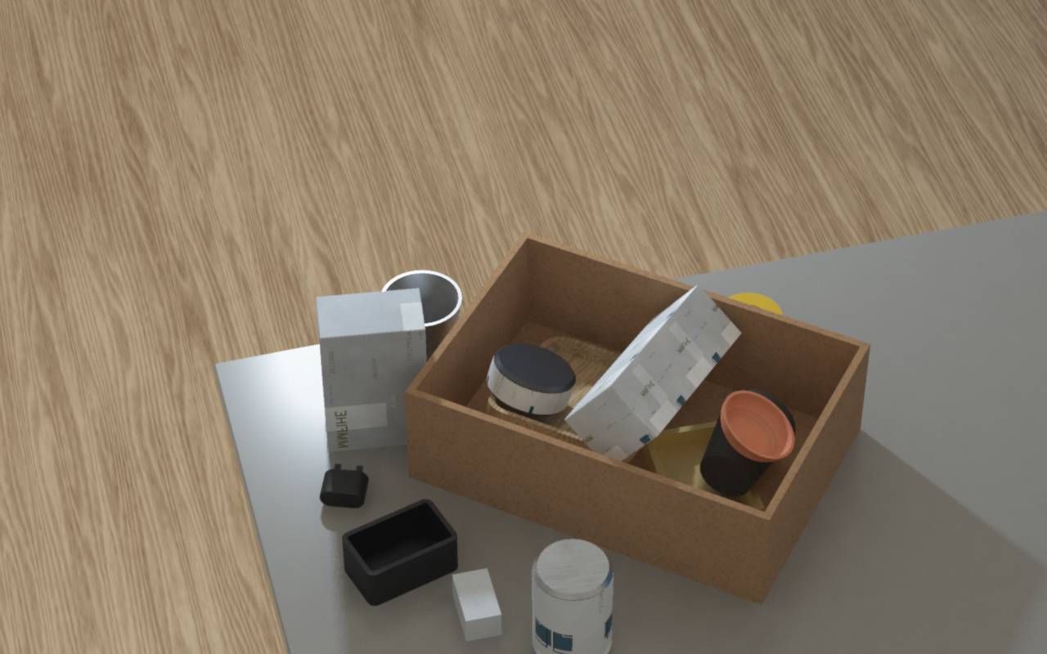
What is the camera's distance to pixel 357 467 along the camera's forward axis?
2670 mm

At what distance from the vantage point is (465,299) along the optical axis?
4.238 m

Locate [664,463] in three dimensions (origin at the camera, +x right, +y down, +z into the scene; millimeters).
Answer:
(141, 137, 2682)

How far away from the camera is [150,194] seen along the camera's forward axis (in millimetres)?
4424

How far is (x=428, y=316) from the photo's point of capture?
2786mm

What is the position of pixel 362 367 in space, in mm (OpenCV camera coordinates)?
(-157, 40, 2627)

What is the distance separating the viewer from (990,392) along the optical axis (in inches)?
108.71

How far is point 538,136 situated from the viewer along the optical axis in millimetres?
4528

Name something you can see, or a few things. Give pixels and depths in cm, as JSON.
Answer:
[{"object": "box", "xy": [369, 365], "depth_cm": 262.6}]

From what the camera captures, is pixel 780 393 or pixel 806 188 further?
pixel 806 188

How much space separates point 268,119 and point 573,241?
0.601 m

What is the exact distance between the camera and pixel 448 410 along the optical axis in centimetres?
258.3

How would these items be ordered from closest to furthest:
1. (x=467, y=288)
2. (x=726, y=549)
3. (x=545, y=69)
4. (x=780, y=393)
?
(x=726, y=549) → (x=780, y=393) → (x=467, y=288) → (x=545, y=69)

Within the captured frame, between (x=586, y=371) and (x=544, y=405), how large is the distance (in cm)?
13.9

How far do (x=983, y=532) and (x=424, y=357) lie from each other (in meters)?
0.572

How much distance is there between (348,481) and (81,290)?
1710mm

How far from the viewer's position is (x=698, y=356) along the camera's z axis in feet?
8.612
